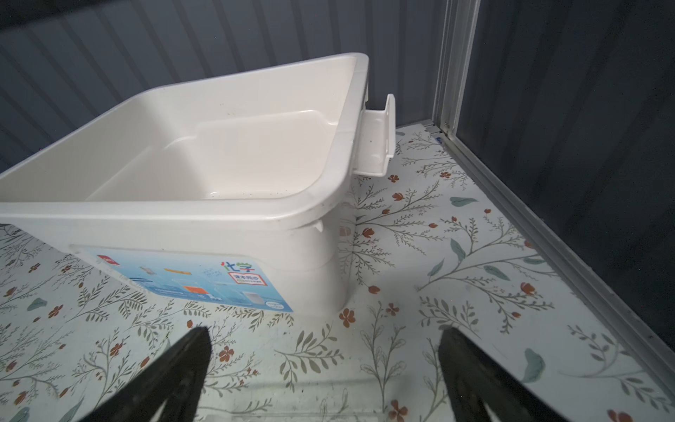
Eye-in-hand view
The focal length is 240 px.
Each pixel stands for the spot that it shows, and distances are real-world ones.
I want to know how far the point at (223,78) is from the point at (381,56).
Estimated: 28 cm.

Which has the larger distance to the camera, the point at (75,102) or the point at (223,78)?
Farther: the point at (75,102)

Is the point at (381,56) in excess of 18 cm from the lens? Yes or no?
yes

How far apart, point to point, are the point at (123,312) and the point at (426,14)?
Straight line: 60 cm.

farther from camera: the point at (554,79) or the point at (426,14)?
It's the point at (426,14).

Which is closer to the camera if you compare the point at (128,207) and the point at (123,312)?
The point at (128,207), I think.

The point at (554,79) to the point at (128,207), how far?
That's roughly 42 cm.

